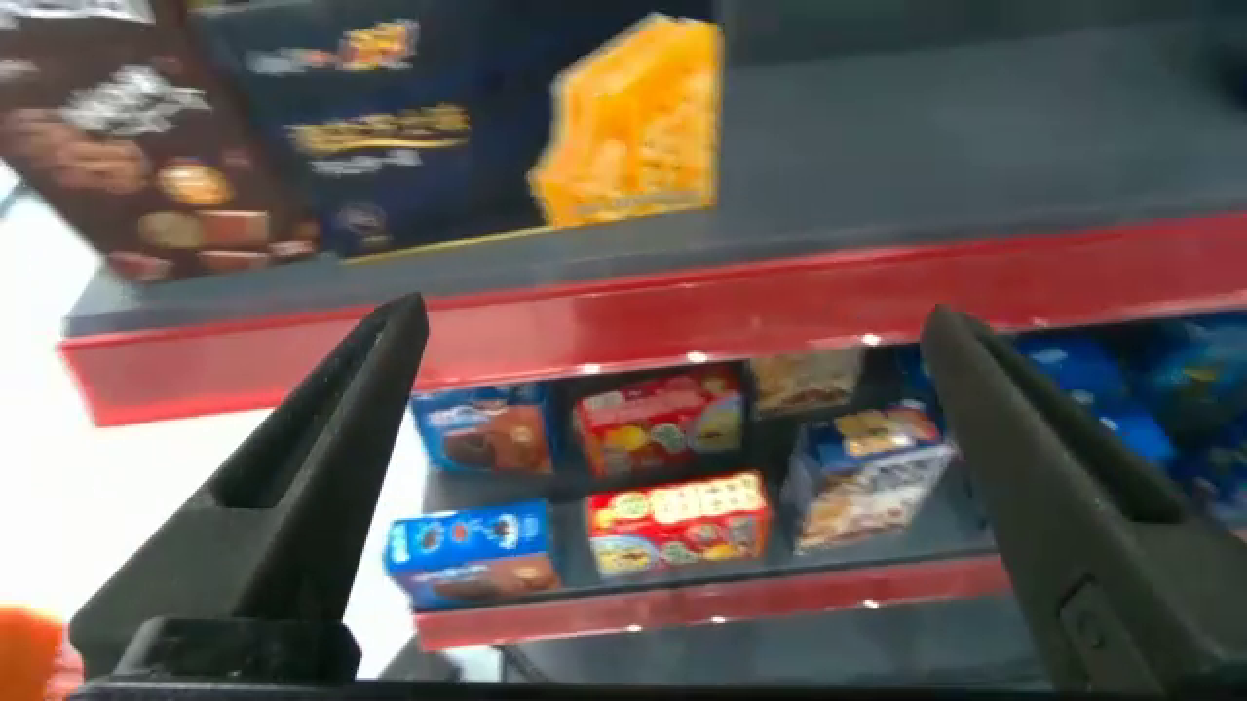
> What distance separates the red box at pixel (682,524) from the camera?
52.8 cm.
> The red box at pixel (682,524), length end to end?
15.0 cm.
